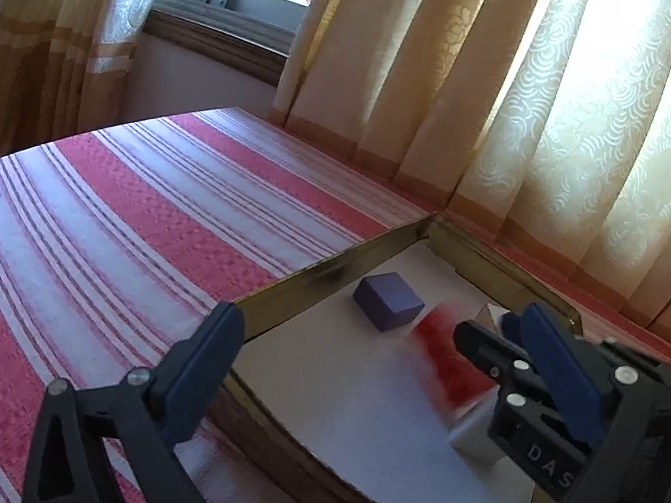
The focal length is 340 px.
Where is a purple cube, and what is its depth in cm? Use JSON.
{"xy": [386, 297], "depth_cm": 22.9}
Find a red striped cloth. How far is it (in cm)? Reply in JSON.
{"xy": [230, 208], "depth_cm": 27.5}
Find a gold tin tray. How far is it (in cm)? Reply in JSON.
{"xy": [236, 411], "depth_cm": 10.3}
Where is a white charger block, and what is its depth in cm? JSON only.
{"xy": [468, 436], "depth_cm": 15.3}
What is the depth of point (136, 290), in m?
0.155
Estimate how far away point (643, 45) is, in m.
0.343
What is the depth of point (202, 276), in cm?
19.5
